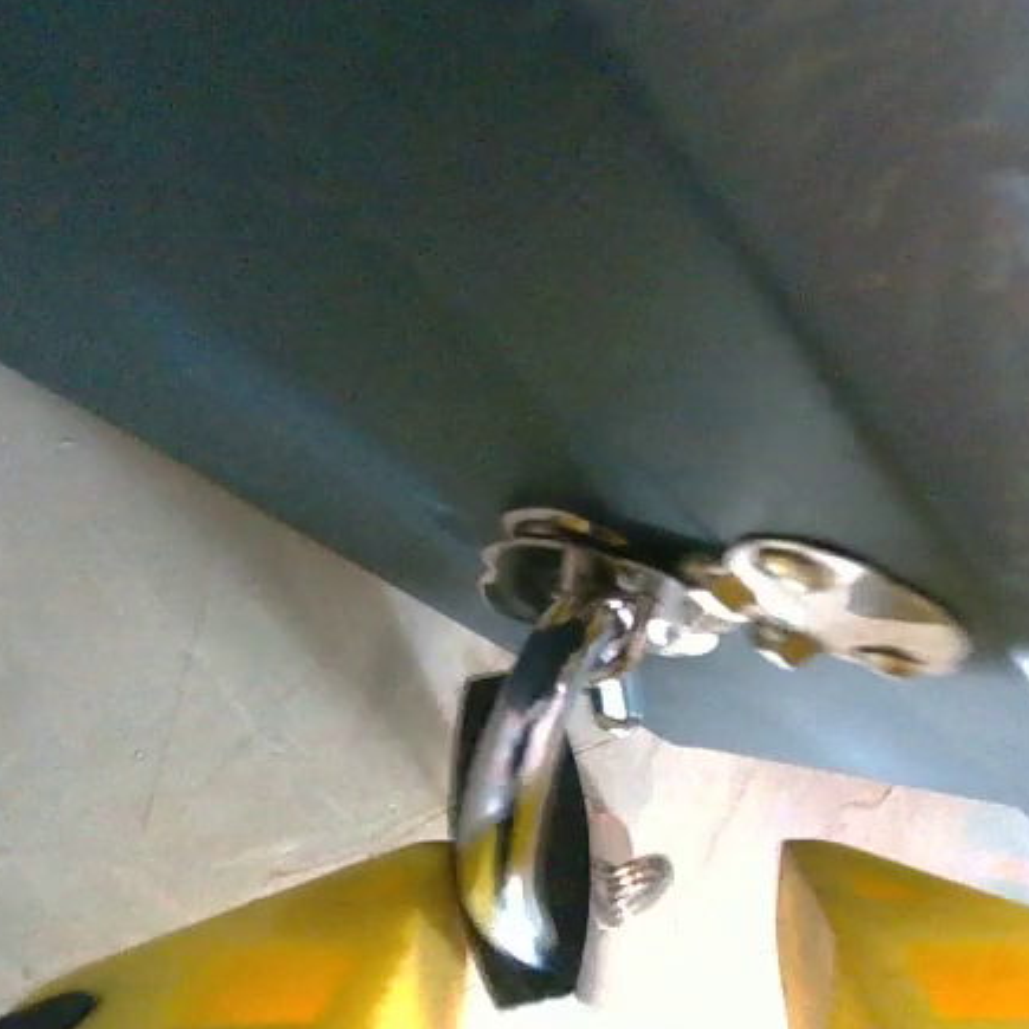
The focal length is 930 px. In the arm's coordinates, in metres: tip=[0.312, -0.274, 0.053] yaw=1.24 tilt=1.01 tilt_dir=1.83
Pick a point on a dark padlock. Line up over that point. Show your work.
Dark padlock: at (521, 805)
Where the gripper would land: (401, 838)
Gap right in the image ≈ -0.019 m (measured parallel to the ground, though from here the point appears right of the landing spot)
Gap up in the image ≈ 0.013 m
Image right, in the arm's axes = (cos(yaw), sin(yaw)) = (cos(1.24), sin(1.24)) = (0.325, 0.946)
Image up, in the arm's axes = (-sin(yaw), cos(yaw)) = (-0.946, 0.325)
Move = gap right × image right + gap up × image up = -0.019 × (0.325, 0.946) + 0.013 × (-0.946, 0.325) = (-0.018, -0.014) m
New position = tip + move = (0.312, -0.274) + (-0.018, -0.014) = (0.294, -0.288) m
Distance to move = √((-0.018)² + (-0.014)²) = 0.023 m
Lined up to begin with (within 0.02 m)? 0.023 ≥ 0.02, so no
